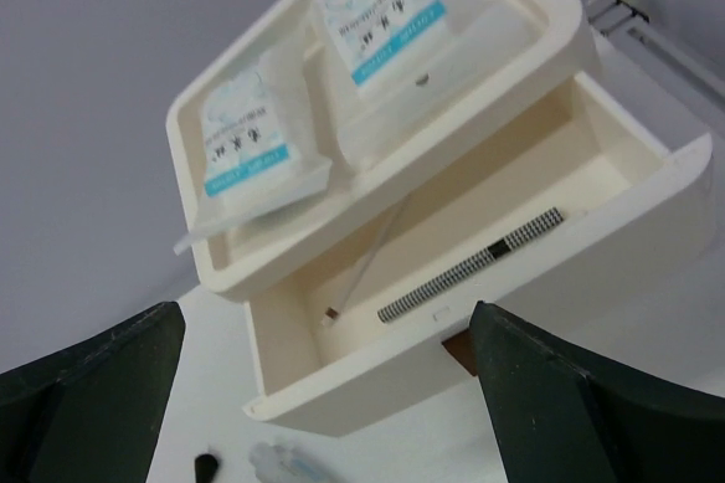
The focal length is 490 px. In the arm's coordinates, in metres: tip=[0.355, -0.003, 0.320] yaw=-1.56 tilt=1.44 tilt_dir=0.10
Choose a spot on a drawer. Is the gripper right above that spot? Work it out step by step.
Drawer: pixel (632, 199)
Where the gripper would land: (575, 450)
Offset right in the image ~ 0.090 m
Offset up in the image ~ 0.065 m
Image right, in the arm's axes = (cos(yaw), sin(yaw)) = (cos(-1.56), sin(-1.56)) = (0.011, -1.000)
Image up, in the arm's axes = (-sin(yaw), cos(yaw)) = (1.000, 0.011)
Move = offset right * image right + offset up * image up = 0.090 * (0.011, -1.000) + 0.065 * (1.000, 0.011) = (0.066, -0.089) m
New position = tip + move = (0.355, -0.003) + (0.066, -0.089) = (0.421, -0.092) m
Length of the move = sqrt(0.066**2 + (-0.089)**2) = 0.111 m
Lined up (within 0.02 m)? 0.111 >= 0.02, so no
